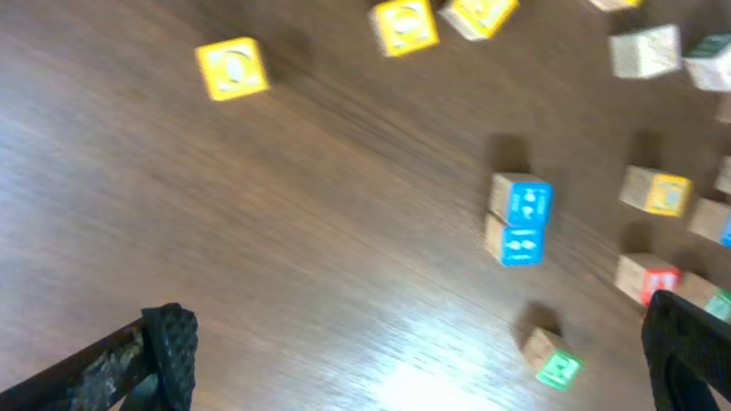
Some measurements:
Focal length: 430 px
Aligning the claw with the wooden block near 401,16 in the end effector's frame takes three millimetres to the left and forty-four millimetres up.
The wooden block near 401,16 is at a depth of two hundred fifty-four millimetres.
